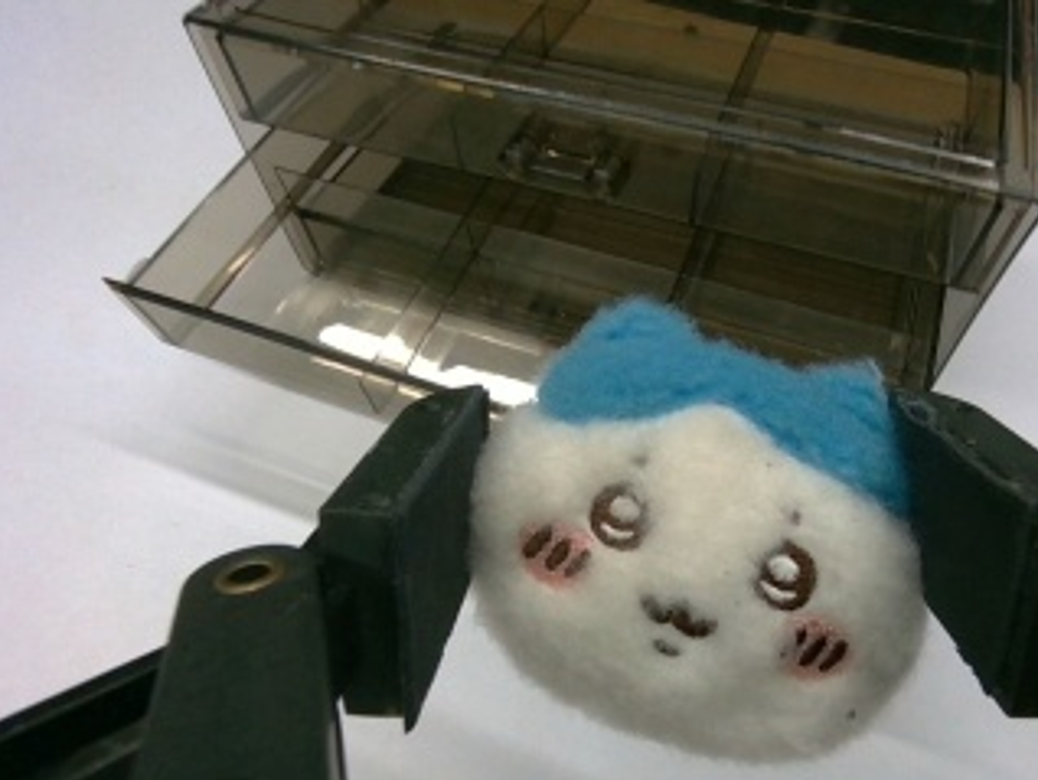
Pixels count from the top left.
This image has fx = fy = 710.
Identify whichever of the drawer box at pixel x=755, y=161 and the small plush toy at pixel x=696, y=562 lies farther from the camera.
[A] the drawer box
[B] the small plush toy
[A]
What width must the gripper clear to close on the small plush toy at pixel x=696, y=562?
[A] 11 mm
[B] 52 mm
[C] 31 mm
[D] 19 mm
[B]
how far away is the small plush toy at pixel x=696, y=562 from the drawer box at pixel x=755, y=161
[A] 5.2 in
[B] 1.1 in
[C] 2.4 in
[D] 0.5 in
[A]
